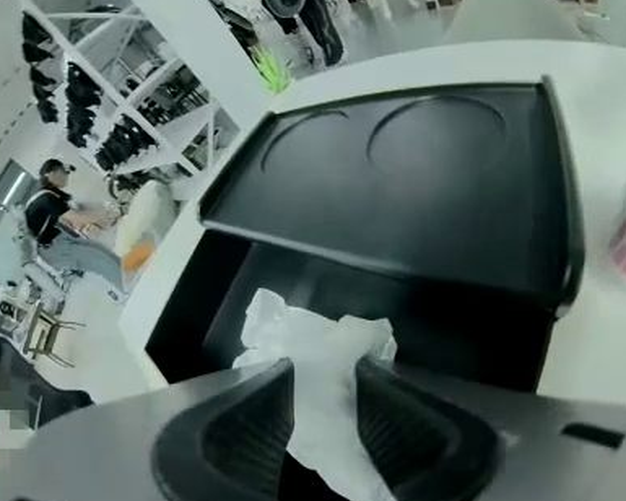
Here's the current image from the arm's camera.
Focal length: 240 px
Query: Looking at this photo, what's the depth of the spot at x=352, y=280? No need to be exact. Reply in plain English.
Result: The depth of the spot at x=352, y=280 is 0.17 m.
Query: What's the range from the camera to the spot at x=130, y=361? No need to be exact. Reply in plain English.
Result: The range from the camera to the spot at x=130, y=361 is 1.59 m.
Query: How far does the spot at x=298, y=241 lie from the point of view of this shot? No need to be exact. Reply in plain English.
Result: Measured from the camera, the spot at x=298, y=241 is 0.13 m away.
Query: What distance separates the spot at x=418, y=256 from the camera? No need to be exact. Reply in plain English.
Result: The spot at x=418, y=256 has a depth from the camera of 0.10 m.
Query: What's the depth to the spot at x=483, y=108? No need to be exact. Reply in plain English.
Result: In this image, the depth of the spot at x=483, y=108 is roughly 0.11 m.
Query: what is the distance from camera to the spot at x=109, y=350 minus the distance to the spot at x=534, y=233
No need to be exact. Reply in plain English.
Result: Subtracting the depth of the spot at x=534, y=233 from that of the spot at x=109, y=350 gives 1.75 m.
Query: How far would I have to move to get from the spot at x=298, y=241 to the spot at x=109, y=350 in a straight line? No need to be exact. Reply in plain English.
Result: From the spot at x=298, y=241 to the spot at x=109, y=350 it is 2.69 m.
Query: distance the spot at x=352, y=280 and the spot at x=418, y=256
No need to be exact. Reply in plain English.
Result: The distance separating the spot at x=352, y=280 and the spot at x=418, y=256 is roughly 0.08 m.
